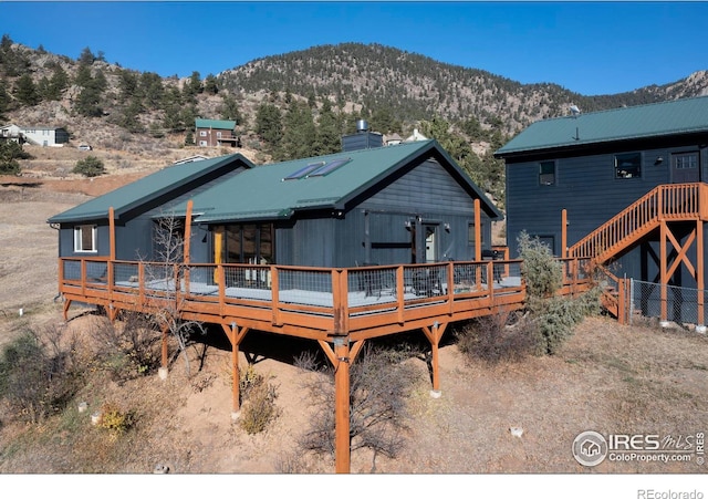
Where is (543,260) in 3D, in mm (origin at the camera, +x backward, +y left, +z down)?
(-14367, -5102, 297)

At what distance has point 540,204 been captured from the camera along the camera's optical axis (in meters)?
21.7

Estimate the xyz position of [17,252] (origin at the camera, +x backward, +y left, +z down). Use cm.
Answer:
(-3022, 1905, 19)

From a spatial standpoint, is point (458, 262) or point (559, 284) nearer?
point (458, 262)

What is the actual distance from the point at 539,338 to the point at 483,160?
39.3 m

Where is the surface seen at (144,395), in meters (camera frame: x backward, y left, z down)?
(-13.09, 5.14, 3.58)

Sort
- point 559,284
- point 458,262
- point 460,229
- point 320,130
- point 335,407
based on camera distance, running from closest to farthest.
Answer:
1. point 335,407
2. point 458,262
3. point 559,284
4. point 460,229
5. point 320,130

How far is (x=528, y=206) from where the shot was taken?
72.4ft

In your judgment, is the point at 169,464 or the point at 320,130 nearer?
the point at 169,464

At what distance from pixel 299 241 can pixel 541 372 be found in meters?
6.90

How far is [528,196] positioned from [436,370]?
41.3ft

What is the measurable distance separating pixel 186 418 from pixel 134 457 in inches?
52.2

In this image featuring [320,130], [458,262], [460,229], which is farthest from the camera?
[320,130]

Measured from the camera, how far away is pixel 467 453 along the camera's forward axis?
10023 millimetres

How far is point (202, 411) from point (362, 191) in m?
6.45

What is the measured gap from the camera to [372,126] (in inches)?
2618

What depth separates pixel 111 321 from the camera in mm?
14969

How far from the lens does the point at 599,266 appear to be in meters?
17.8

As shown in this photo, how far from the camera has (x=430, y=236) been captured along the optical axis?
17031 mm

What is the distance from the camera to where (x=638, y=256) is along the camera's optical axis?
1875cm

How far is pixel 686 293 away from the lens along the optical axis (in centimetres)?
1761

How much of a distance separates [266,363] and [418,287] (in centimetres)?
440

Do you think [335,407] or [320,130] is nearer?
[335,407]
